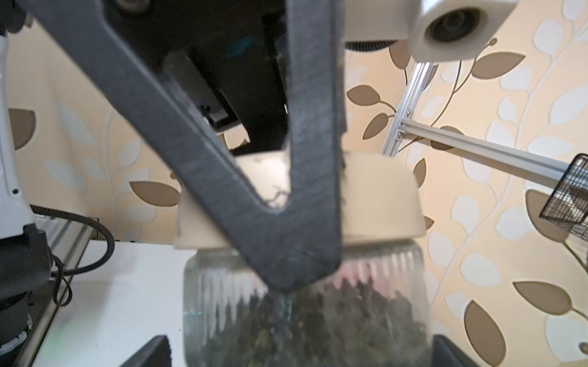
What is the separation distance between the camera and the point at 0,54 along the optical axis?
25.9 centimetres

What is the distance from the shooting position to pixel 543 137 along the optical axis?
0.527 meters

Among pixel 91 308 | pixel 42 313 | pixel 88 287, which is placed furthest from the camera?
pixel 88 287

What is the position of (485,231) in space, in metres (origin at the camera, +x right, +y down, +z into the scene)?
(0.426, 0.102, 0.586)

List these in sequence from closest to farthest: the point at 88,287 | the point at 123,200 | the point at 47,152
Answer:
the point at 88,287 → the point at 47,152 → the point at 123,200

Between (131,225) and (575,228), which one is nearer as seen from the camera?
(575,228)

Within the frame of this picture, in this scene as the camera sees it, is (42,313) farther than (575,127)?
No

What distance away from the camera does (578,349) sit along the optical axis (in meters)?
0.425

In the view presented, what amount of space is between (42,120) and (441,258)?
934mm

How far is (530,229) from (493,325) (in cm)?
19.8

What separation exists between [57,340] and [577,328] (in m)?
0.810

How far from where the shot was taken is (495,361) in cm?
52.1

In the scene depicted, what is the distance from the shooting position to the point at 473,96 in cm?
67.3

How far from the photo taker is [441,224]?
0.681 metres

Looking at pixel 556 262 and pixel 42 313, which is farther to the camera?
pixel 556 262

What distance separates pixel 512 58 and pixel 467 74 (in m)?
0.100

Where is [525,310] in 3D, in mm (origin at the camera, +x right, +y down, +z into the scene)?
(445, 229, 496)

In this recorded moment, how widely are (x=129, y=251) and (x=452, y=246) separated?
0.749 metres

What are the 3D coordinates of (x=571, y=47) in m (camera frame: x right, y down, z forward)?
(0.532, -0.242, 0.522)

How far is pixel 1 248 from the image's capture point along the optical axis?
10.99 inches

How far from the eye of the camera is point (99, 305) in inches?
17.18

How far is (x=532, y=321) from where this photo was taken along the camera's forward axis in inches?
19.06

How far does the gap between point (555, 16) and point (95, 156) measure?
39.68 inches
